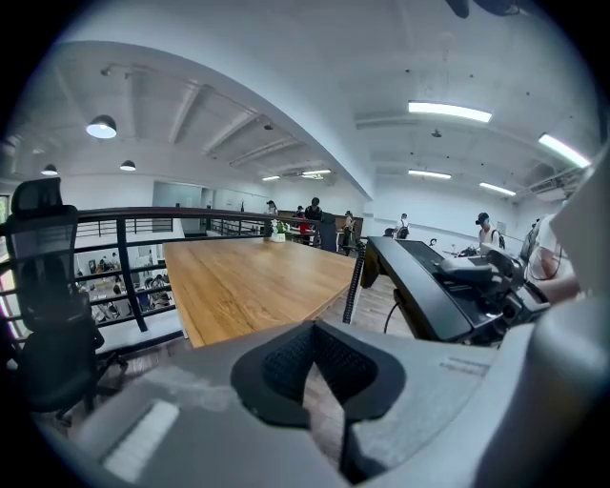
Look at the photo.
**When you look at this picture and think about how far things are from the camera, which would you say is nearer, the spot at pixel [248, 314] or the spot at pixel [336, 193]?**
The spot at pixel [248, 314]

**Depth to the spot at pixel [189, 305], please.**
0.266 metres

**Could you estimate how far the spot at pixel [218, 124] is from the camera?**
2.911 metres

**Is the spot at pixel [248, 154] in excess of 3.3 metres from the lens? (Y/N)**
Y

